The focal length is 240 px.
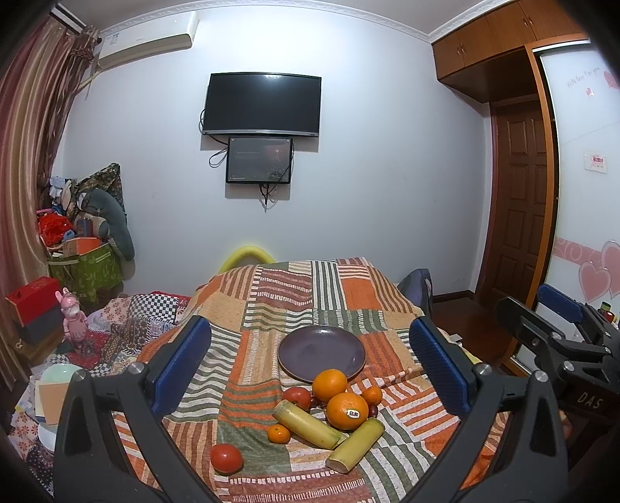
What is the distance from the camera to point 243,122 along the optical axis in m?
1.238

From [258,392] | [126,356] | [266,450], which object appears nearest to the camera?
[266,450]

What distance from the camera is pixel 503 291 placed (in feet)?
5.242

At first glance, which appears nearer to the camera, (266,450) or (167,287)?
(266,450)

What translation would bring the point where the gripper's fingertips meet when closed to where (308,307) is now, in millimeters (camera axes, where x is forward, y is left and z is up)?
(553, 8, -135)

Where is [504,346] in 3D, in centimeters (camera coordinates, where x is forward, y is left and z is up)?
(124.2, -146.4, -74.0)

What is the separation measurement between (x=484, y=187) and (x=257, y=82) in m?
2.142

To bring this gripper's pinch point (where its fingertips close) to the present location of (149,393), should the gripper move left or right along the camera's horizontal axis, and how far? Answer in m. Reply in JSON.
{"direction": "left", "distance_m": 0.059}

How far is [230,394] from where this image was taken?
357 mm

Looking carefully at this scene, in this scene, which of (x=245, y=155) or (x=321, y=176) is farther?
(x=321, y=176)

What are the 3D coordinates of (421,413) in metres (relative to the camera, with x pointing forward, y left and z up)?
(0.302, -0.188, -0.280)

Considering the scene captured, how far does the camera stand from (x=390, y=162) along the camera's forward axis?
1.549 m

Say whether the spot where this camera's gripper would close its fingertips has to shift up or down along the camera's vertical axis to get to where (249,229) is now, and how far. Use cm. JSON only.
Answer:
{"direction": "up", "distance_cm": 16.3}

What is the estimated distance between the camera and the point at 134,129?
112.9cm

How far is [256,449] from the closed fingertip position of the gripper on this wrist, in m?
0.284

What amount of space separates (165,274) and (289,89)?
1473mm

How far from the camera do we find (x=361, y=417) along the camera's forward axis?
0.930ft

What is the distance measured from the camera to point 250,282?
0.723m

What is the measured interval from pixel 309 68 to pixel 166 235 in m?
1.475

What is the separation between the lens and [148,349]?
1.234 feet

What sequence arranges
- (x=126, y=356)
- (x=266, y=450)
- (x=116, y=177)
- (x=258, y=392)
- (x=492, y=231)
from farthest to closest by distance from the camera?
(x=492, y=231) > (x=116, y=177) > (x=126, y=356) > (x=258, y=392) > (x=266, y=450)

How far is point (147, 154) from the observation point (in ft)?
3.947

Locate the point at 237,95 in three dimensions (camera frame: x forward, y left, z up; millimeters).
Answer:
(1183, 447, 938)

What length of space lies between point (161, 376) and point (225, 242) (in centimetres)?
148.8

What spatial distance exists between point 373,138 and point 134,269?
1936mm

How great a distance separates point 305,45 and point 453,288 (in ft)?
7.977

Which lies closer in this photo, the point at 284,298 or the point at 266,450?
the point at 266,450
